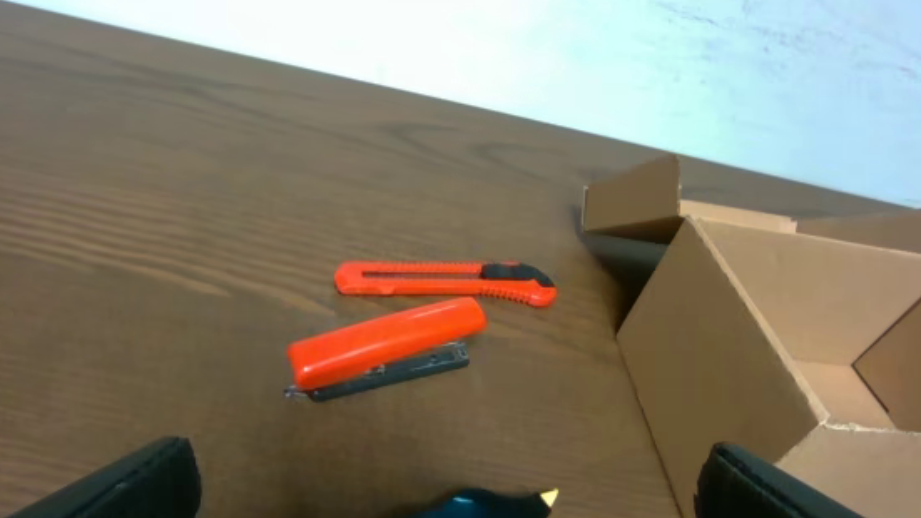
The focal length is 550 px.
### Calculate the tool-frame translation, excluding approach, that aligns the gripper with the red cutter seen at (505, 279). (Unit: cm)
4 cm to the right, then 9 cm down

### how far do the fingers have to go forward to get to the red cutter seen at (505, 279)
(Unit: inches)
About 10 in

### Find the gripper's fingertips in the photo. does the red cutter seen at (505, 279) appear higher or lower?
Higher

